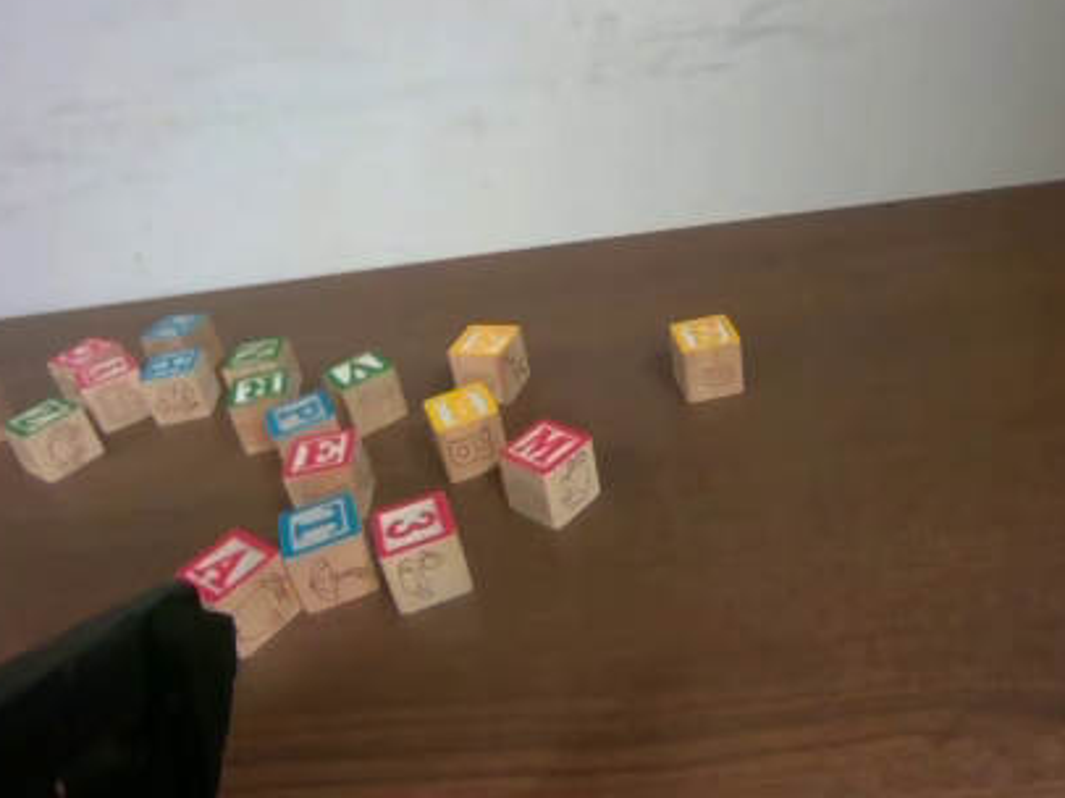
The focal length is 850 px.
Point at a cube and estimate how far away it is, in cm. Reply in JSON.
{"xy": [329, 557], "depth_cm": 32.8}
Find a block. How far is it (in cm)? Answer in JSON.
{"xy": [415, 539], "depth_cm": 32.6}
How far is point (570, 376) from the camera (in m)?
0.471
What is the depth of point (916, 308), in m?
0.492
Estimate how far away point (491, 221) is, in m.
0.624
